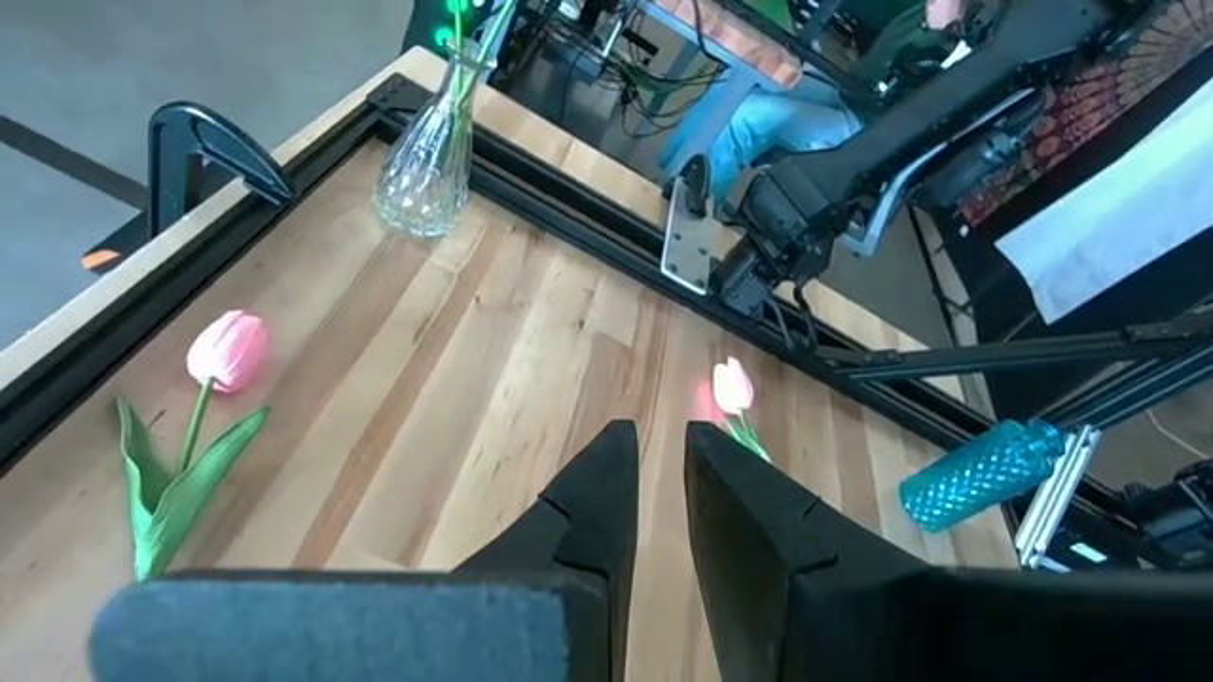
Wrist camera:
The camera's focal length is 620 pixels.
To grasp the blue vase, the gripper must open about 0.054 m.
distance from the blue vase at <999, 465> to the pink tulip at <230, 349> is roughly 0.568 m
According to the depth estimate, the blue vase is 0.509 m from the camera.
